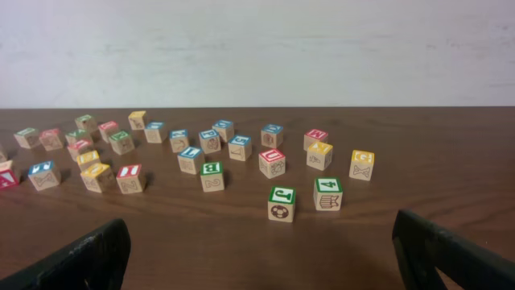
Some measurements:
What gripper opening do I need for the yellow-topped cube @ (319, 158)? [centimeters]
Roughly 3.9 cm.
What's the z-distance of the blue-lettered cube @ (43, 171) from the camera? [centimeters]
Roughly 38.6 cm.
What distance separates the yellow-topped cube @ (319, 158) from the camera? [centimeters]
Roughly 39.6 cm.
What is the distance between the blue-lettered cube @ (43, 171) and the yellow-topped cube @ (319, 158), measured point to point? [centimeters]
Roughly 41.3 cm.
